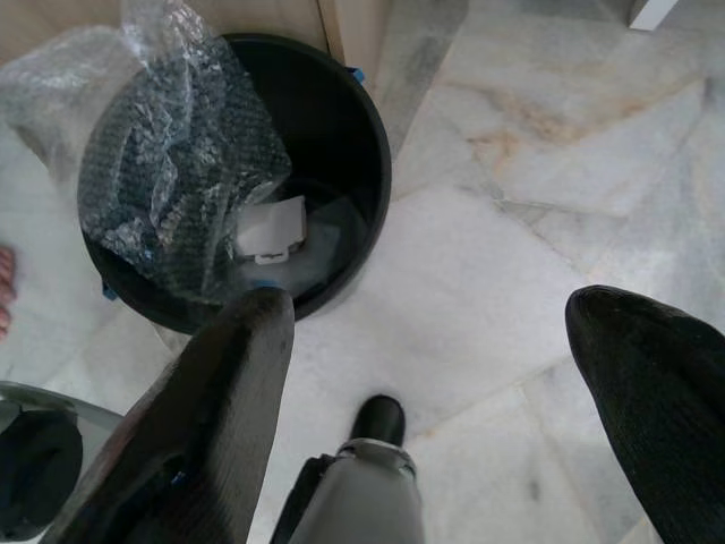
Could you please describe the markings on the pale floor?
Grey and tan marble veining
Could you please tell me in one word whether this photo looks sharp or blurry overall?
Blurry
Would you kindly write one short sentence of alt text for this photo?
A gripper reaches down over a marble floor beside a black bin holding clear plastic wrap and a small white item.
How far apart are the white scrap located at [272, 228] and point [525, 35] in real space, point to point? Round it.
18 inches
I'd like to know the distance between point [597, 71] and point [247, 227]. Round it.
22 inches
